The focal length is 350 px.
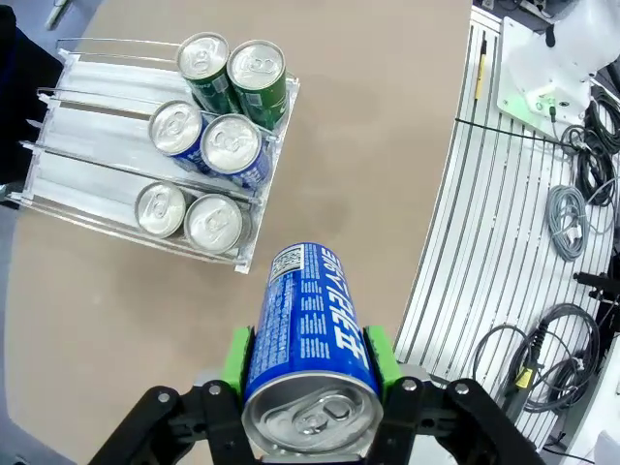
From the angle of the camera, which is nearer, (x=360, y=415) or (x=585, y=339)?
(x=360, y=415)

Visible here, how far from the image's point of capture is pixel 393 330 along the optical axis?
437 mm

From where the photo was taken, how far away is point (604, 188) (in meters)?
0.57

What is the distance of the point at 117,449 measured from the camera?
0.07 metres

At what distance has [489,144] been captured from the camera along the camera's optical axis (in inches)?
22.74

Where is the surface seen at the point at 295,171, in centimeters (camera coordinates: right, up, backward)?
(-1.8, 7.9, -43.0)

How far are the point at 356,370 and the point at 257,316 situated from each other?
33.7cm

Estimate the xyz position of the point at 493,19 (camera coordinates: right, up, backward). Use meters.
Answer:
(0.403, 0.475, -0.587)

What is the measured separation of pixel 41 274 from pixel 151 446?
0.49 m

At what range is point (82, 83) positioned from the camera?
0.41 m

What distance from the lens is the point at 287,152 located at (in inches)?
16.88

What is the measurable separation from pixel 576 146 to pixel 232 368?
768 mm

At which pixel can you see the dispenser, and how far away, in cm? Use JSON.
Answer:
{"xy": [88, 145], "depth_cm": 41.0}

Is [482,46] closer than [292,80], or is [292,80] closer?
[292,80]

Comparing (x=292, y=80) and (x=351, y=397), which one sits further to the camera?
(x=292, y=80)

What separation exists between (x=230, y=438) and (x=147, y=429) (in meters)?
0.03

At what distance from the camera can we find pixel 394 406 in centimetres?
9.2

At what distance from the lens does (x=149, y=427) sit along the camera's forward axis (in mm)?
83
